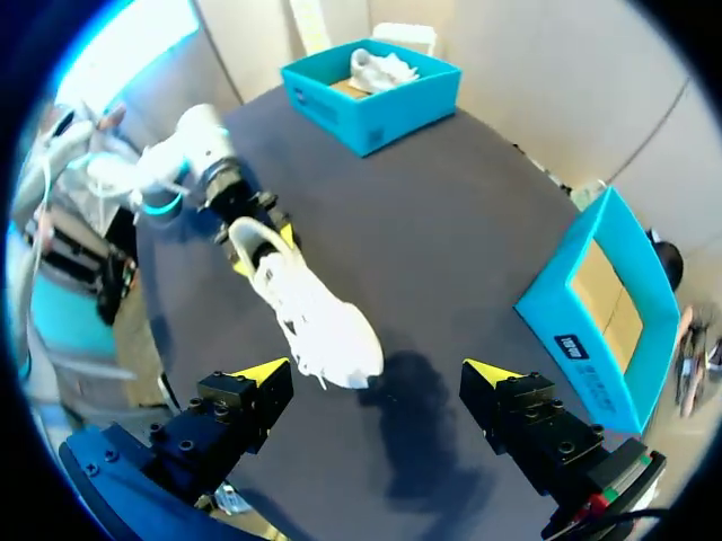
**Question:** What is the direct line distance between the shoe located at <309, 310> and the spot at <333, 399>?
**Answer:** The spot at <333, 399> lies at a distance from the shoe located at <309, 310> of about 15 centimetres.

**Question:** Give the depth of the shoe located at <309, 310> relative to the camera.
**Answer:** The z-distance from the camera to the shoe located at <309, 310> is 28 centimetres.

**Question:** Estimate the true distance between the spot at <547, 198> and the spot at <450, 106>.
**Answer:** The actual distance between the spot at <547, 198> and the spot at <450, 106> is close to 32 centimetres.

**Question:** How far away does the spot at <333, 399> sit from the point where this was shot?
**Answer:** In camera coordinates, the spot at <333, 399> has a depth of 33 centimetres.

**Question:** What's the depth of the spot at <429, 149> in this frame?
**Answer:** The spot at <429, 149> appears at a camera distance of 45 centimetres.

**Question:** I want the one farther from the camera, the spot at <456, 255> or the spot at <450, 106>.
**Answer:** Of the pair the spot at <456, 255> and the spot at <450, 106>, the one farther out is the spot at <450, 106>.

